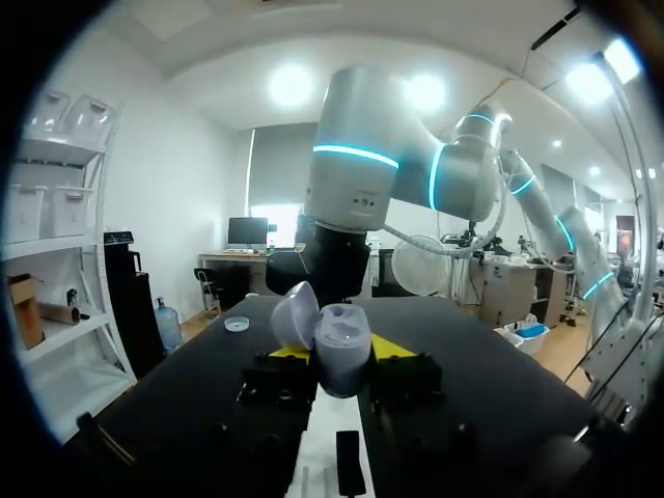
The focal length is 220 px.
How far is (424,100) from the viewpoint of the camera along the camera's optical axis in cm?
196.6

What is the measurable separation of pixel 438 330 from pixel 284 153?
2.985 meters

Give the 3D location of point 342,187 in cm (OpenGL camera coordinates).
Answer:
(0.1, 6.3, -19.9)

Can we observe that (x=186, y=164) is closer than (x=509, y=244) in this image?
Yes

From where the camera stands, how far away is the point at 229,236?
8.233ft

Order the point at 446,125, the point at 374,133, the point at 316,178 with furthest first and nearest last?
the point at 446,125
the point at 316,178
the point at 374,133

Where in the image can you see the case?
(337, 352)

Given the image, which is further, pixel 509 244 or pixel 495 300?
pixel 509 244

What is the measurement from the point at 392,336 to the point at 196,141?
9.120 ft

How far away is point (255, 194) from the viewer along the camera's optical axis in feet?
9.248

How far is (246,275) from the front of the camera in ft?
8.528

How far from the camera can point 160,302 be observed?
122.7 cm

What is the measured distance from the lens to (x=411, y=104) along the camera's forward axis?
188 millimetres

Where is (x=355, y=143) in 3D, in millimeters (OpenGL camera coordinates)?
(12, 102, -185)

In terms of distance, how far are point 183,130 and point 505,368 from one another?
2.887m

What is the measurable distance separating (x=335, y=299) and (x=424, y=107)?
284.1cm

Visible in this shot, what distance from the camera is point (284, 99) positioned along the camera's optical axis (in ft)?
6.699

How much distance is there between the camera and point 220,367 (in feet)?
0.940
